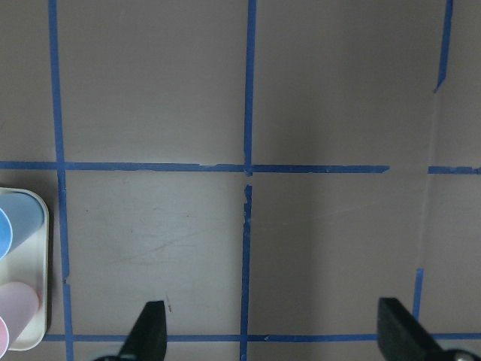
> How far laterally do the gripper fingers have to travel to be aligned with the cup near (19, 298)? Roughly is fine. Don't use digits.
twenty-nine centimetres left
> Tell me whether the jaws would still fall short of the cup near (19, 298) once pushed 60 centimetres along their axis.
no
